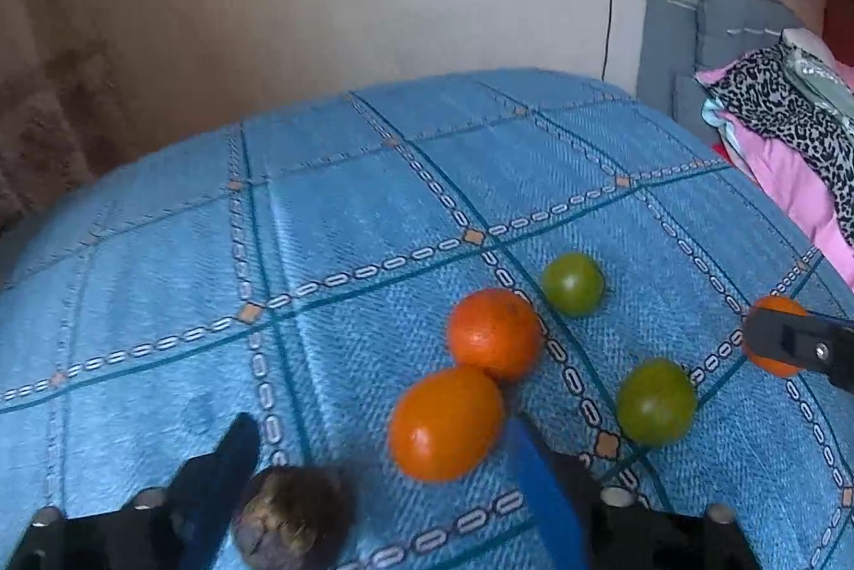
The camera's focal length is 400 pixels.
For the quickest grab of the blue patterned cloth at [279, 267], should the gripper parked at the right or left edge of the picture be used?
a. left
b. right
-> a. left
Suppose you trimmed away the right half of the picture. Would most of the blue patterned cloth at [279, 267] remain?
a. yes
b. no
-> a. yes
